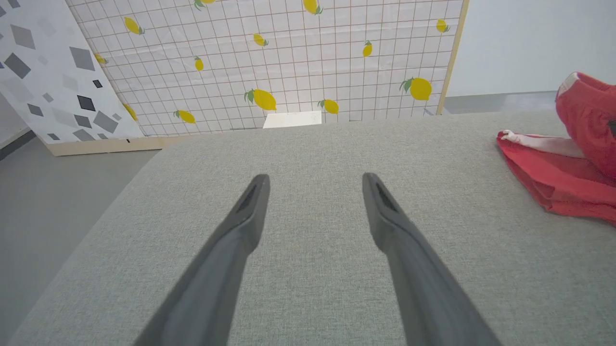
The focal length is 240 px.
Quick one: depth of the spot at pixel [396, 154] (cm)? Just the number.
33.0
I'm trying to figure out if the spot at pixel [481, 302] or the spot at pixel [142, 187] is closer to the camera. Which?
spot at pixel [481, 302]
From the camera, how far is the spot at pixel [374, 278] (cm)? Just the number.
20.4
What's the distance between the spot at pixel [522, 113] and the spot at pixel [504, 210] (cm)? Just the number.
28.6
Kindly provide the distance between the spot at pixel [481, 302] and the spot at pixel [396, 154]. [cm] Just the number.
19.5
I want to know how far the spot at pixel [504, 210] is from the camera. [cm] Just the number.
23.9
